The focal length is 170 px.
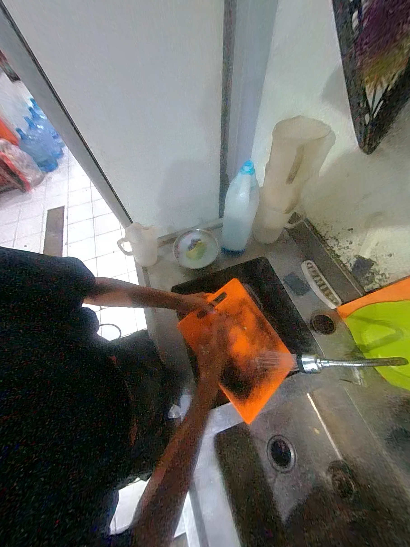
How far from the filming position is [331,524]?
590mm

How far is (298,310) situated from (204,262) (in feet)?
1.423

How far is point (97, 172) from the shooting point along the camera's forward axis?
723mm

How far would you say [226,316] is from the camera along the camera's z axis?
21.55 inches

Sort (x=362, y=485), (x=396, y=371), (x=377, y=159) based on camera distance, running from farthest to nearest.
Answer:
(x=362, y=485), (x=396, y=371), (x=377, y=159)

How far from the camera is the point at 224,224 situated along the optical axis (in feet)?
2.862

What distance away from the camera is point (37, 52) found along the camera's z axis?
410mm

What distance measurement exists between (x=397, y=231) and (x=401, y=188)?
107 mm

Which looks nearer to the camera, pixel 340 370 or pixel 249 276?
pixel 340 370

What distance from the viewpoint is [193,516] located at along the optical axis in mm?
480

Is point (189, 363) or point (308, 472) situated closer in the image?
point (189, 363)

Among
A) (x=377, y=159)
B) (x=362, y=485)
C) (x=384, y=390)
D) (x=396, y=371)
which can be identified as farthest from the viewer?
(x=362, y=485)

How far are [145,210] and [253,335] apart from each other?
2.782ft

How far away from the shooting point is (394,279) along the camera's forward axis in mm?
505

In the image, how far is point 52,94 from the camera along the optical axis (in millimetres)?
485

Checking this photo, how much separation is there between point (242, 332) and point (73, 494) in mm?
471

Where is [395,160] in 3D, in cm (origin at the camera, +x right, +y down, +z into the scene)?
(47.3, -28.0, 43.2)

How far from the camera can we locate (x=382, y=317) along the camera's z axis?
53.0cm

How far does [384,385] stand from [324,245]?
1.690 feet

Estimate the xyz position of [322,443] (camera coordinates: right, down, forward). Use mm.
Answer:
(504, 729, 749)

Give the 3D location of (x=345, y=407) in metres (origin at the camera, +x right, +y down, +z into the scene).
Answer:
(0.502, 0.476, 0.620)

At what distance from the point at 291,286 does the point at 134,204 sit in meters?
0.890

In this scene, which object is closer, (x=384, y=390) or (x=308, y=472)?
(x=384, y=390)
